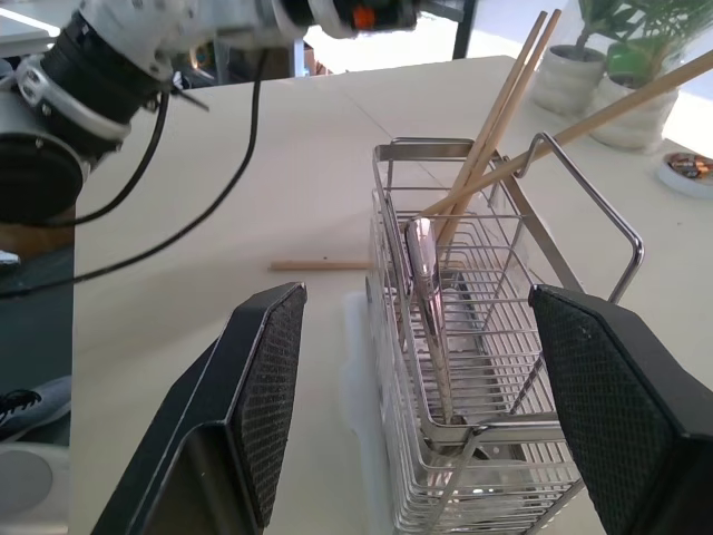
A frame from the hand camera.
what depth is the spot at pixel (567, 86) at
Approx. 0.645 metres.

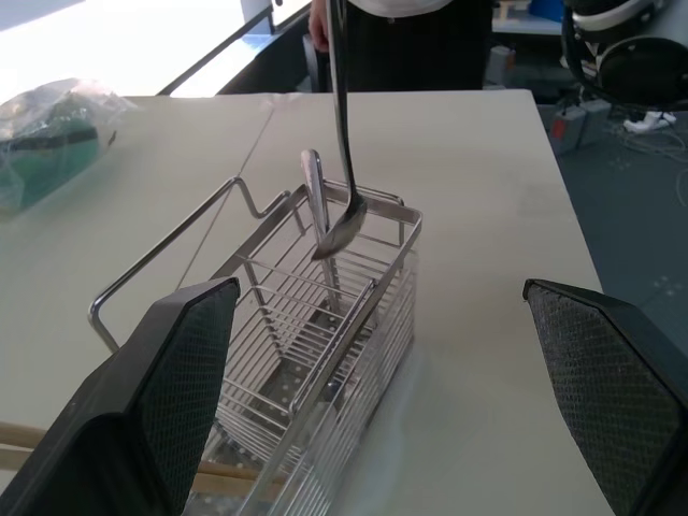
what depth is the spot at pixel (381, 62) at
Approx. 0.846 metres.

